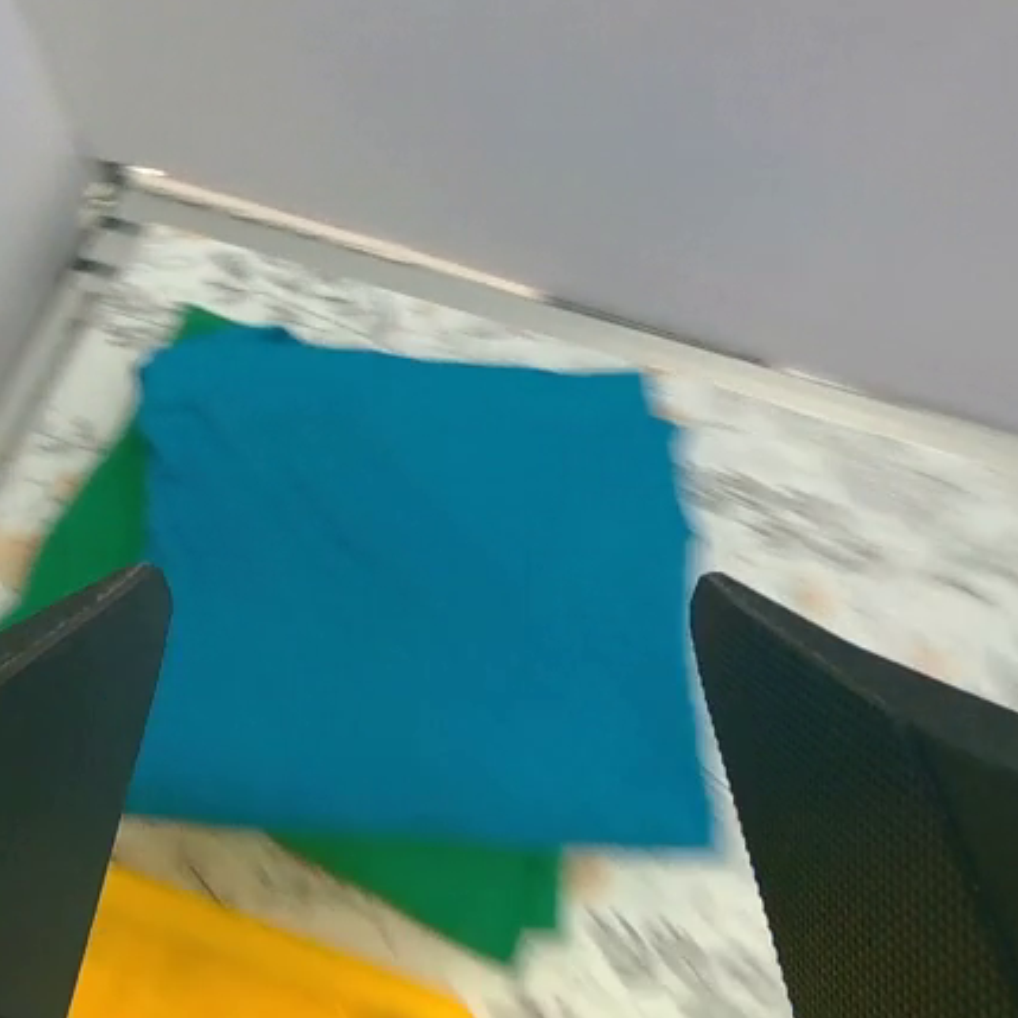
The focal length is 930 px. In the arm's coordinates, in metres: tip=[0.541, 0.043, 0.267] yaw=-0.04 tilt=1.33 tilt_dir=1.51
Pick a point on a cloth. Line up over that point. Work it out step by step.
Cloth: pixel (418, 556)
Going straight down, the gripper lands at: (394, 780)
Offset right in the picture ≈ 0.009 m
Offset up in the picture ≈ 0.087 m
Picture right, in the arm's axes = (cos(yaw), sin(yaw)) = (cos(-0.04), sin(-0.04)) = (0.999, -0.040)
Picture up, in the arm's axes = (-sin(yaw), cos(yaw)) = (0.040, 0.999)
Move = offset right · picture right + offset up · picture up = 0.009 · (0.999, -0.040) + 0.087 · (0.040, 0.999) = (0.012, 0.087) m
New position = tip + move = (0.541, 0.043) + (0.012, 0.087) = (0.553, 0.130) m
Length of the move = √(0.012² + 0.087²) = 0.088 m
Lined up already (within 0.02 m)? 0.088 ≥ 0.02, so no
